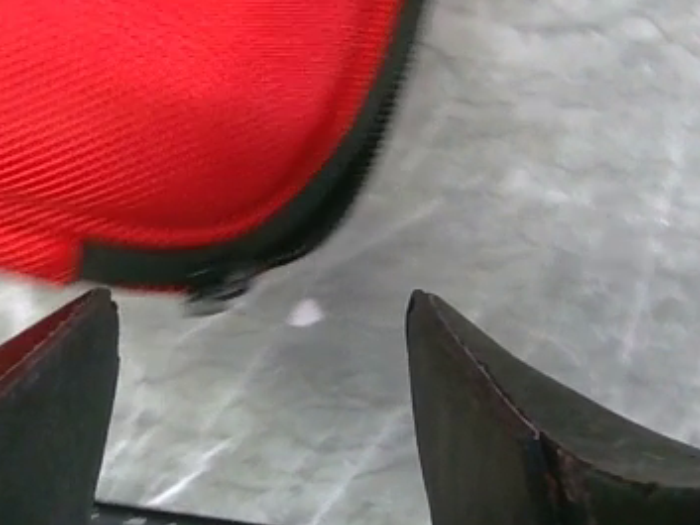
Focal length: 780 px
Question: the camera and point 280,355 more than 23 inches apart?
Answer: no

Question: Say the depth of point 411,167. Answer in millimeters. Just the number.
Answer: 245

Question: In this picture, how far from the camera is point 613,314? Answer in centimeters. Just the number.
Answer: 27.8

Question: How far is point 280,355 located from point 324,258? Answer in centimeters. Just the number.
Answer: 3.4

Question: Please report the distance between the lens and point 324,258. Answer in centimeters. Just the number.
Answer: 24.4

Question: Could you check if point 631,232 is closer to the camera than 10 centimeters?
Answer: no

